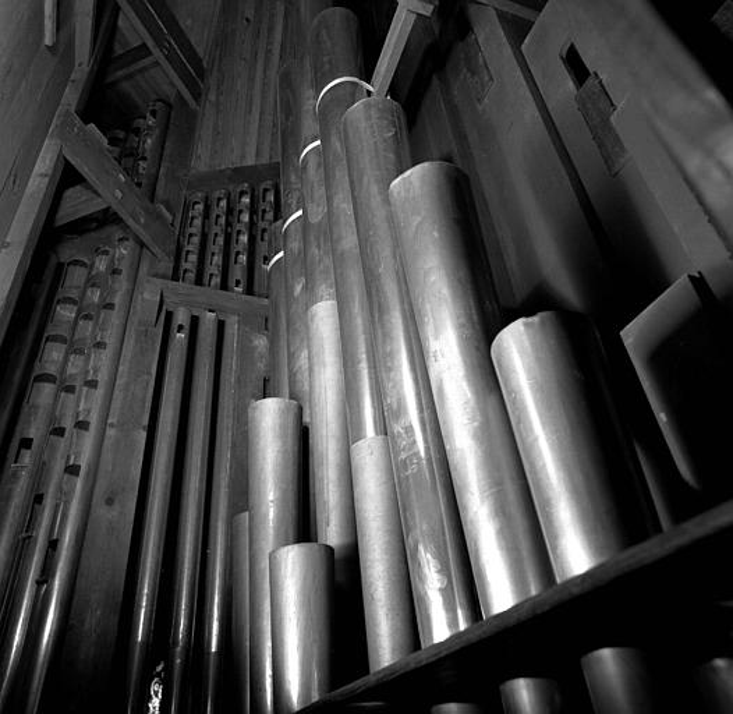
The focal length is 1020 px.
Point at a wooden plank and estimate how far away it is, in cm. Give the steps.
Position in the image: (113, 184)
Opposite edges: (60, 116), (172, 254)
Size in pixels = √((172 − 60)² + (254 − 116)²) = 178 px
True size ≈ 63.9 cm
Distance from the camera = focal length × true size / size in pixels = 1020 × 63.9 / 178 = 366.2 cm
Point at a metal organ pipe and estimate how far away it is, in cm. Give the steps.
Position in the image: (404, 382)
Opposite edges: (360, 103), (443, 639)
Size in pixels = √((443 − 360)² + (639 − 103)²) = 542 px
True size ≈ 98.9 cm
Distance from the camera = focal length × true size / size in pixels = 1020 × 98.9 / 542 = 186.1 cm
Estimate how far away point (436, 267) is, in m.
1.854
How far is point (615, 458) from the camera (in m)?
1.489
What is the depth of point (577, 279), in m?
2.020
